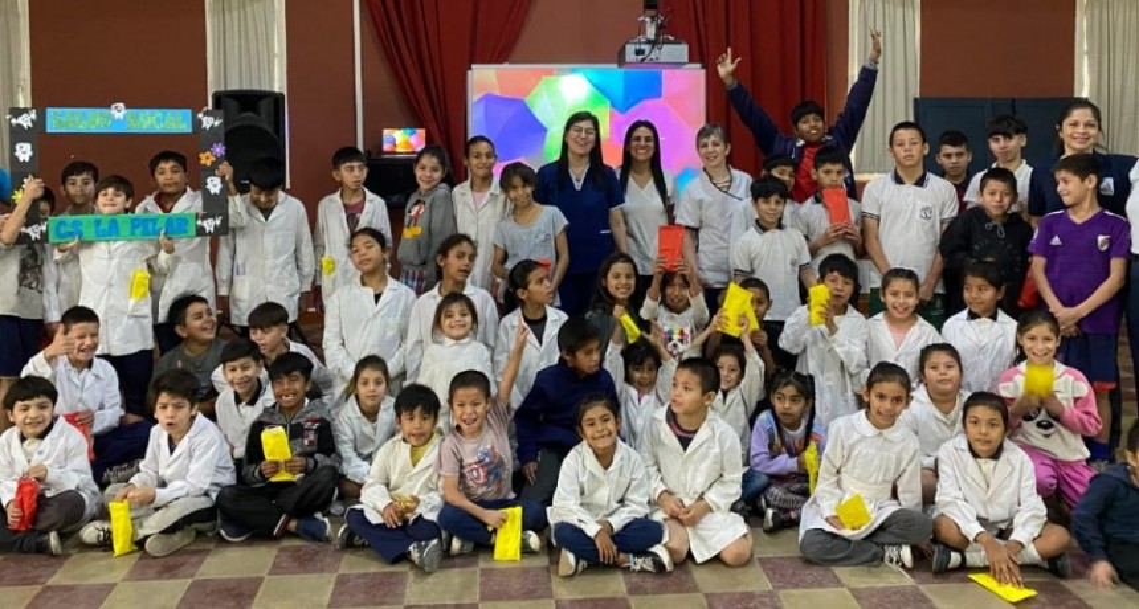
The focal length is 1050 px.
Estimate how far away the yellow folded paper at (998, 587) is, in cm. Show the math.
Endpoints: (968, 574), (1033, 597)
Physical size ~ 21.7 cm
Size in pixels = sqrt((1033 - 968)**2 + (597 - 574)**2) = 69 px
Distance from the camera = focal length * physical size / size in pixels = 1050 * 21.7 / 69 = 330.2 cm
